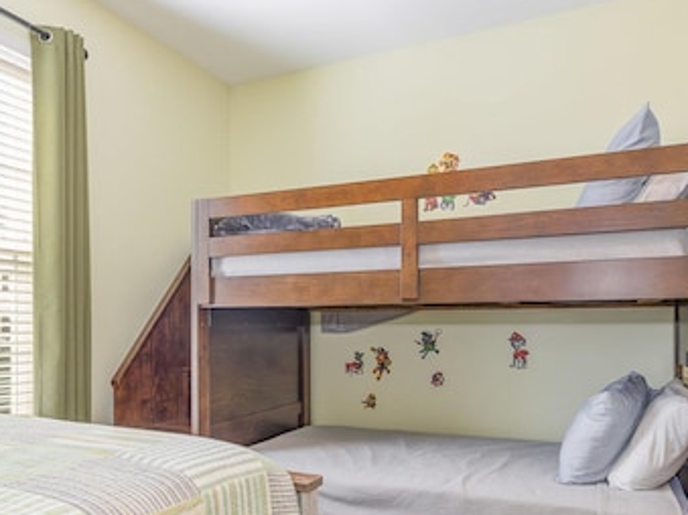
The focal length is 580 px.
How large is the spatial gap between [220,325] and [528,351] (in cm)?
146

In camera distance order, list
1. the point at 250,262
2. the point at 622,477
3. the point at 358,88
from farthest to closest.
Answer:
1. the point at 358,88
2. the point at 250,262
3. the point at 622,477

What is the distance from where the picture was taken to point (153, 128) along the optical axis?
3045mm

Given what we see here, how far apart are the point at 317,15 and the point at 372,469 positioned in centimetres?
210

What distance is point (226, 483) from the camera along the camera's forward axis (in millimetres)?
1085

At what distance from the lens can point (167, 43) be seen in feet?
10.4

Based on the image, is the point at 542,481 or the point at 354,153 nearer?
the point at 542,481

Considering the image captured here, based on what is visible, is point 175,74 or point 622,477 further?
point 175,74

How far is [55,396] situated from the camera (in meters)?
2.22

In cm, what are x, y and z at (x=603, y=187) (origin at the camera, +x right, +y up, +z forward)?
(86, 22, 195)

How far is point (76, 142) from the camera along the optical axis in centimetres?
247

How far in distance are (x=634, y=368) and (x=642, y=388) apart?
0.50 m

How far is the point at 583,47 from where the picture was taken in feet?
9.29

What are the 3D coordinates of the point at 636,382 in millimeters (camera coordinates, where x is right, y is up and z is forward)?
(1104, -478, 2140)

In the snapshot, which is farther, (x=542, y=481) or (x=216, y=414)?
(x=216, y=414)

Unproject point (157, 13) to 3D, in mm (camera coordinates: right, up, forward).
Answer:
(-872, 1121, 2872)

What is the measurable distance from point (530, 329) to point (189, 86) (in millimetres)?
2250

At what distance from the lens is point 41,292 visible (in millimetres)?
2269

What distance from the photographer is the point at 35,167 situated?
2.37 m

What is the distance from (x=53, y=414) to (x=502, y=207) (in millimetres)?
2215

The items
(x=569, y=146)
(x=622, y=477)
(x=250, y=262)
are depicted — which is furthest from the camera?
(x=569, y=146)

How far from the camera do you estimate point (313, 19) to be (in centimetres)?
294

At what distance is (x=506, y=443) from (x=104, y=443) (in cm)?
191
